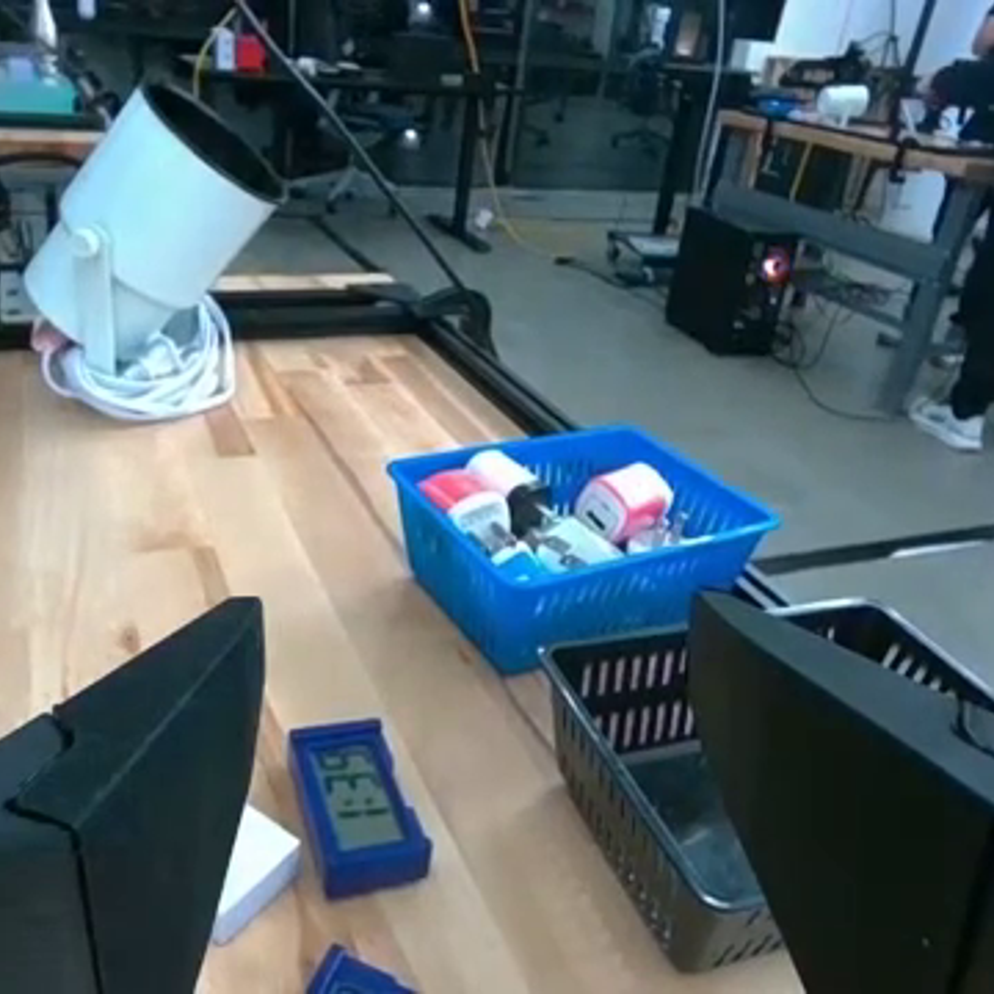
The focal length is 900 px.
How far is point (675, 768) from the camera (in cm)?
33.8
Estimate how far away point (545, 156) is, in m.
4.40
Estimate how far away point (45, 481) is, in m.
0.51
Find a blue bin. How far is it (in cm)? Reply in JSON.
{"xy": [625, 595], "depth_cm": 38.2}
